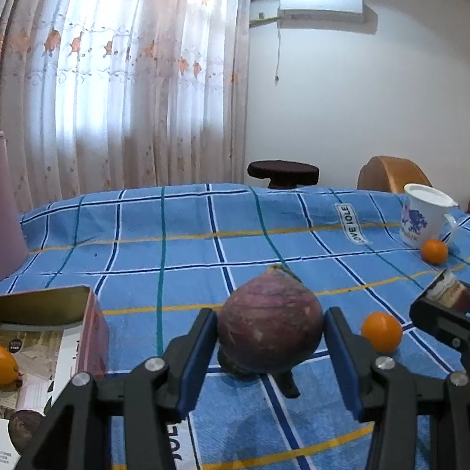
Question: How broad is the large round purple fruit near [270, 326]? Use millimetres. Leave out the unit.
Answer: 47

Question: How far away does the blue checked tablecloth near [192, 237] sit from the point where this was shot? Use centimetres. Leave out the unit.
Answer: 38.0

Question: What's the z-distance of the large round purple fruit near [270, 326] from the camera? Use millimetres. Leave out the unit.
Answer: 100

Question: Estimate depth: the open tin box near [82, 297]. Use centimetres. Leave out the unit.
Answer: 19.2

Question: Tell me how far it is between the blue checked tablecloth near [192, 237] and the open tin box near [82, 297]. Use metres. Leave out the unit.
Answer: 0.205

